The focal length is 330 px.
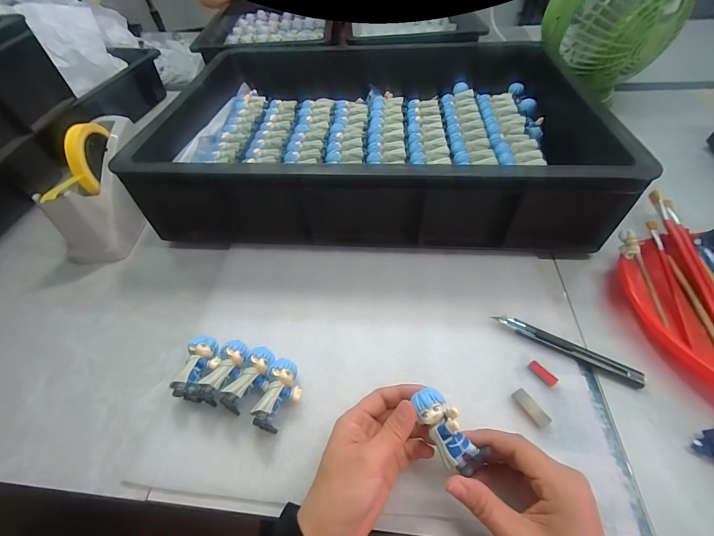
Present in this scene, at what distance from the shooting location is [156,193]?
0.397m

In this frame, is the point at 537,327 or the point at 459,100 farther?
the point at 459,100

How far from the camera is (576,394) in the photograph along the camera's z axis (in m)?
0.307

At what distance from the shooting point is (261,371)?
0.314 m

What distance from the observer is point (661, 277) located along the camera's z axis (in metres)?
0.375

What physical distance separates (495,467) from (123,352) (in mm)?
390

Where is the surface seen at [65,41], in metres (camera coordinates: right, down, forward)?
(-0.489, -0.380, 0.547)

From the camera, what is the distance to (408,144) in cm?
50.5

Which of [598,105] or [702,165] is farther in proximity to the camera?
[702,165]

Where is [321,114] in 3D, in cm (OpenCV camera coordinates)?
(-6.3, -26.8, 57.2)

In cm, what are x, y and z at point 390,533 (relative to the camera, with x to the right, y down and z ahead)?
(2.6, 20.5, 25.2)

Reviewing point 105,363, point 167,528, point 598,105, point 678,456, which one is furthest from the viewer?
point 167,528

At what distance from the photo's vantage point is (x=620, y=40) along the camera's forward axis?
52.8 centimetres

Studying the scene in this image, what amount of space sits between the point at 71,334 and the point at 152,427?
17.2 cm

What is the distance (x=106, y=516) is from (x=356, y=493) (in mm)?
957

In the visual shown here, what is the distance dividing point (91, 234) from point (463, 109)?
0.591 m

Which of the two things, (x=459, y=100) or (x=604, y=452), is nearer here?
(x=604, y=452)

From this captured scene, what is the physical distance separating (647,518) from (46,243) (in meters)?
0.740

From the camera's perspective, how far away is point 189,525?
74.7cm

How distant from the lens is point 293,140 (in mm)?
525

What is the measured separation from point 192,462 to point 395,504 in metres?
0.178

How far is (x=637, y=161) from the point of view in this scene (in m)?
0.335

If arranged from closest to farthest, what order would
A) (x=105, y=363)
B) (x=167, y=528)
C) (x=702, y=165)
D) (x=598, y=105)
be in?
1. (x=105, y=363)
2. (x=598, y=105)
3. (x=702, y=165)
4. (x=167, y=528)
